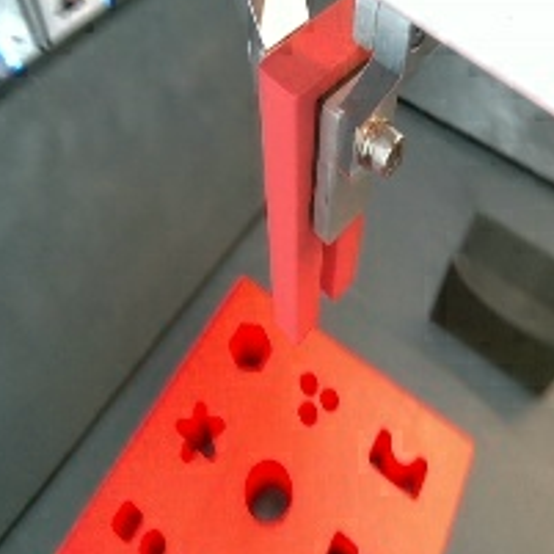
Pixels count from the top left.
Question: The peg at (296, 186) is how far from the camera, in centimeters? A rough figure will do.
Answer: 13

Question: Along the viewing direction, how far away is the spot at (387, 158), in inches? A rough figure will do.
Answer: 4

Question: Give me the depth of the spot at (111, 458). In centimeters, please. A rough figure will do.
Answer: 39

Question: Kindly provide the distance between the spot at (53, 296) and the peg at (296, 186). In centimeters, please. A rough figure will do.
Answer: 32

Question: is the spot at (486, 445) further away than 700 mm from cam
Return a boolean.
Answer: false

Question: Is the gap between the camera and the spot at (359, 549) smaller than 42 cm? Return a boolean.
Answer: true

